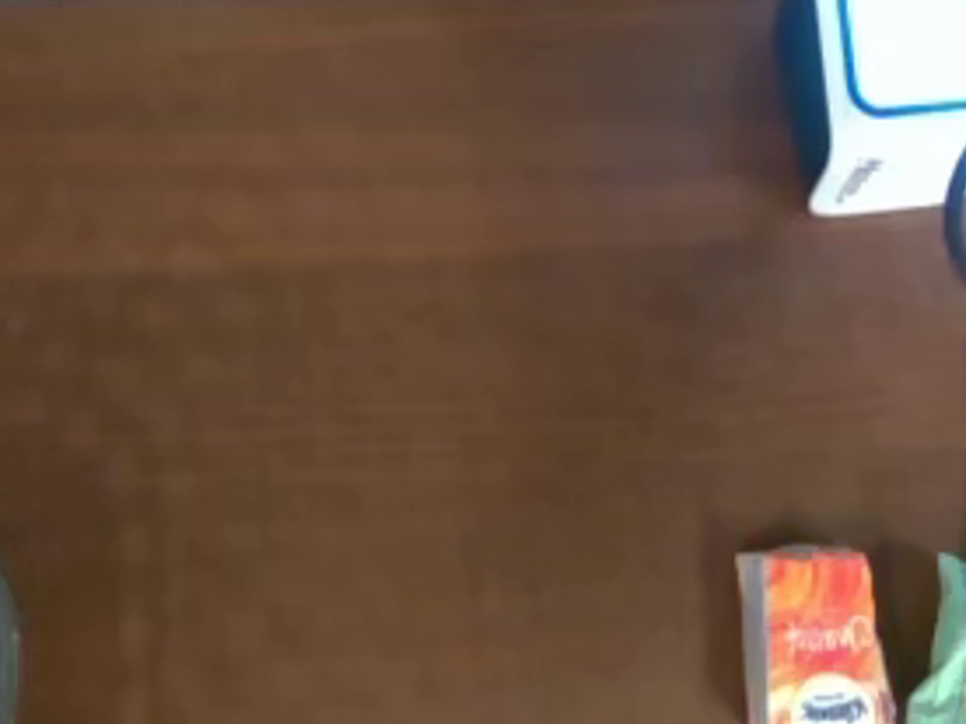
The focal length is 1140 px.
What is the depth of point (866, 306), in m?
0.547
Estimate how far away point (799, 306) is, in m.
0.545
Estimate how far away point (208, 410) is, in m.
0.512
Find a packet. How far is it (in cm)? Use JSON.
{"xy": [817, 680], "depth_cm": 45.9}
